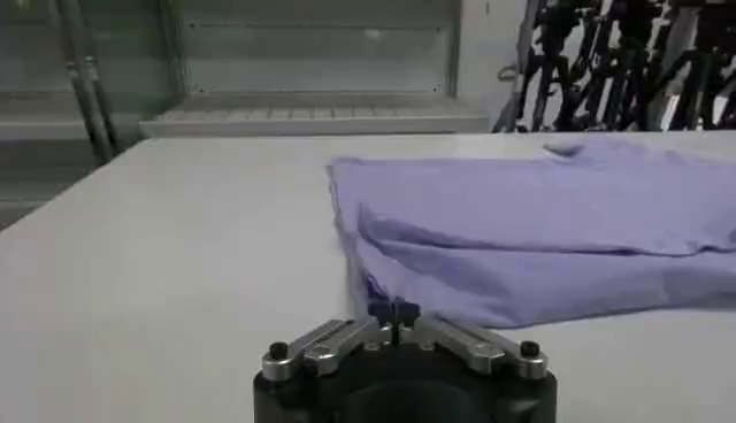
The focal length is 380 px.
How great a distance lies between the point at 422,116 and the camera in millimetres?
1042

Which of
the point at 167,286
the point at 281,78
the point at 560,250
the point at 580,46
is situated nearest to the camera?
the point at 167,286

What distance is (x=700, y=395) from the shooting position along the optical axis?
0.642 feet

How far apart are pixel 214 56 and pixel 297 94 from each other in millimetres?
286

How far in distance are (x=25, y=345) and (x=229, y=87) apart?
1190 millimetres

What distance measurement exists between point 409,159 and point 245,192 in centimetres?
22.6

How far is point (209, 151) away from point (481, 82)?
1.102 m

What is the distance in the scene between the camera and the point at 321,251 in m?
0.311

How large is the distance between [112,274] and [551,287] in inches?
12.41

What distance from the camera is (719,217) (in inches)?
14.53

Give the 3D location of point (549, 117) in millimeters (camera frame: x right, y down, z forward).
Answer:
(574, -314, 1205)

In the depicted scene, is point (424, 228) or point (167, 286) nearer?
point (167, 286)

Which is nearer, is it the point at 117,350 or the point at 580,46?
the point at 117,350

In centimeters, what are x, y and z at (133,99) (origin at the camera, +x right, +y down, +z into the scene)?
(-58.3, -29.0, 93.4)

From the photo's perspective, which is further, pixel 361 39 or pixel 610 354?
pixel 361 39

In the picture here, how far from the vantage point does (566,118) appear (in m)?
1.091

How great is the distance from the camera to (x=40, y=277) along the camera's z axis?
10.67 inches

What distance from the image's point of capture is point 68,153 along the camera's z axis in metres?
1.210

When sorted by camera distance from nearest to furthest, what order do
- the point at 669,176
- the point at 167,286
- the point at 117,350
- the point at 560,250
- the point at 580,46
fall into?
the point at 117,350
the point at 167,286
the point at 560,250
the point at 669,176
the point at 580,46

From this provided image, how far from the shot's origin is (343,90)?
131.0 cm

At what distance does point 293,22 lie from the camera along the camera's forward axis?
119.4 centimetres

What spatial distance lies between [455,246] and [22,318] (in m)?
0.299

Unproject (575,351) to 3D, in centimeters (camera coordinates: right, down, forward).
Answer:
(12.1, 7.9, 22.1)
